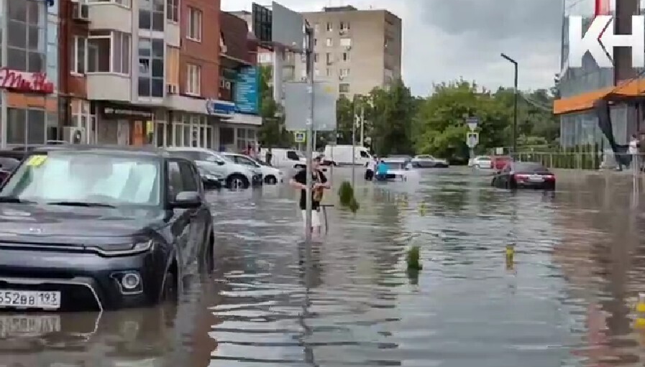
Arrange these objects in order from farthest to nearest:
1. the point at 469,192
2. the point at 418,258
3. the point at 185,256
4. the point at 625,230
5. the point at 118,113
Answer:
the point at 118,113 > the point at 469,192 > the point at 625,230 > the point at 418,258 > the point at 185,256

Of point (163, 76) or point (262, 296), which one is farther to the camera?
point (163, 76)

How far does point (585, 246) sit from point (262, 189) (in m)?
24.1

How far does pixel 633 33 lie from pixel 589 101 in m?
9.13

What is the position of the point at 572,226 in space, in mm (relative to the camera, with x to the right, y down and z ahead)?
(5375, 930, 21893)

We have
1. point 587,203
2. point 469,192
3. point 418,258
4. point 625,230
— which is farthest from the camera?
point 469,192

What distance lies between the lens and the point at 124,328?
8671 mm

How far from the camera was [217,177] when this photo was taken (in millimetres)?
42001

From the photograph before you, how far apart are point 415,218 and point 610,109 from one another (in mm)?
34432

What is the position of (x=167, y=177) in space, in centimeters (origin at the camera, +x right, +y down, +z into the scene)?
(-159, -6, 1050)

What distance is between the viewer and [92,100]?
45.9m

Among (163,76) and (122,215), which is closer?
(122,215)

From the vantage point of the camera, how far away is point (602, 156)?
46.5 meters

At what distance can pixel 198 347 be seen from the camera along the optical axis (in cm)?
812

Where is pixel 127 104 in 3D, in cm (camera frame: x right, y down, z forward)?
(-923, -375, 4837)

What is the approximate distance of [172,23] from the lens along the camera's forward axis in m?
51.6

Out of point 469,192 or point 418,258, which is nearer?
point 418,258

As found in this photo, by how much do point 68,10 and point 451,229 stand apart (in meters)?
28.3

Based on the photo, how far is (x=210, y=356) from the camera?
7794 mm

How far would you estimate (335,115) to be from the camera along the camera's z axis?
12.3 metres

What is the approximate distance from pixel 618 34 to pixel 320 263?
41.8m

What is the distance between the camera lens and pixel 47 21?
40.3 m

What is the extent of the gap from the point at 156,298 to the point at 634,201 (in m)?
26.4
